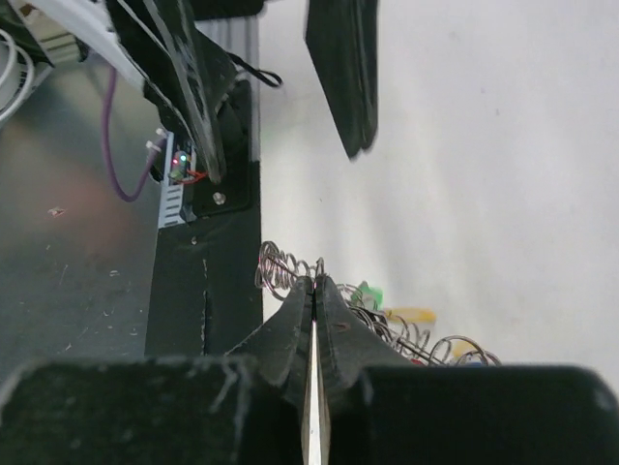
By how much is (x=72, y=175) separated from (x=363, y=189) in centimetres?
39.6

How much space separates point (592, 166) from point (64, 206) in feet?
1.998

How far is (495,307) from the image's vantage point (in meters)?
0.359

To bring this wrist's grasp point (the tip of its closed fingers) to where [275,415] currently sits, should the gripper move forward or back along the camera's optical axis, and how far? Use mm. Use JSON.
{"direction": "back", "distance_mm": 104}

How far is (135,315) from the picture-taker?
446mm

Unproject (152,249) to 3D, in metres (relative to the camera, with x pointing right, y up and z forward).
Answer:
(-0.179, -0.019, 0.479)

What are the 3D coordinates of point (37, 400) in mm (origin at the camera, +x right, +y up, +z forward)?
(-20, -13, 31)

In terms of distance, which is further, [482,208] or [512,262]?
[482,208]

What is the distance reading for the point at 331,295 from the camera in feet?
0.397

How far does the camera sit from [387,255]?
405 mm

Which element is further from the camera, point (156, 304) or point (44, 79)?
point (44, 79)

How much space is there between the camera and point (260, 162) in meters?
0.495

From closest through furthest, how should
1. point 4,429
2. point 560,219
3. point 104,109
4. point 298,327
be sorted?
1. point 4,429
2. point 298,327
3. point 560,219
4. point 104,109

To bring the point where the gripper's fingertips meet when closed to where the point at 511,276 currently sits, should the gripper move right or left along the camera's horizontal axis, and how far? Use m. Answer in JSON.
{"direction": "right", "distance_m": 0.178}

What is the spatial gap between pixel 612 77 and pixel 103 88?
0.665 meters

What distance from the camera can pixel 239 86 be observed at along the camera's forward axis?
55.8cm

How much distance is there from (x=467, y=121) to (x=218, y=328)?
0.342 m

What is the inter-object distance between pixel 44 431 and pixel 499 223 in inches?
16.27

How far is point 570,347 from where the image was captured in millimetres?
331

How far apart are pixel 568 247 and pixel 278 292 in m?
0.271

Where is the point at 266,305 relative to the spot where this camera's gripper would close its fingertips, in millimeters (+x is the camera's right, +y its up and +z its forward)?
(-45, -53, 265)

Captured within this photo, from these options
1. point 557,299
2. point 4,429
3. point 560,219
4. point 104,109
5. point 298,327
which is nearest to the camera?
point 4,429

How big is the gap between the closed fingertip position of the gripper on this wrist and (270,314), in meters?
0.270

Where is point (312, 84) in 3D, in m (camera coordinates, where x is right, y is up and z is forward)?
(0.004, 0.187, 0.530)

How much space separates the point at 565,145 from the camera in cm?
41.0

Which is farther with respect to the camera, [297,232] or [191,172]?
[191,172]

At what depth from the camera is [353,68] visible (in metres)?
0.134
